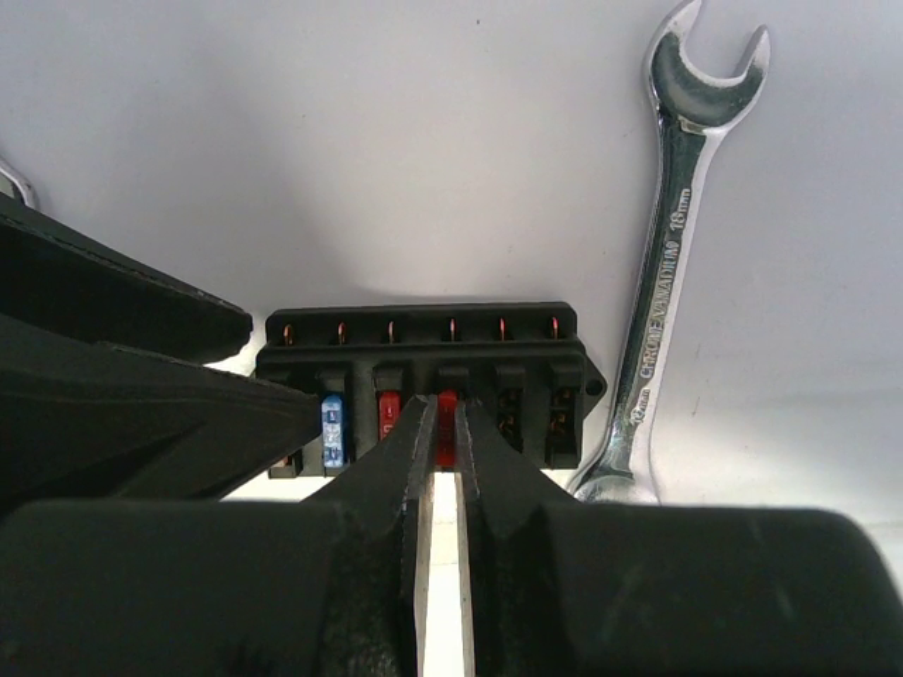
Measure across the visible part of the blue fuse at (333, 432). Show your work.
Actual size: about 2.0 cm
Edges: (331, 395), (335, 467)
Size in the image = sqrt((335 - 331)^2 + (467 - 395)^2) = 72 px
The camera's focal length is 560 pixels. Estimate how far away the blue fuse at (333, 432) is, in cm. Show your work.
Depth = focal length * actual size / size in the image = 560 * 2.0 / 72 = 15.6 cm
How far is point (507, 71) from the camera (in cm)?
15.6
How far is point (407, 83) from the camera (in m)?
0.16
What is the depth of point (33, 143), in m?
0.16
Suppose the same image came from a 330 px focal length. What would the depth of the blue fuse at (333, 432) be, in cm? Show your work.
Depth = focal length * actual size / size in the image = 330 * 2.0 / 72 = 9.2 cm
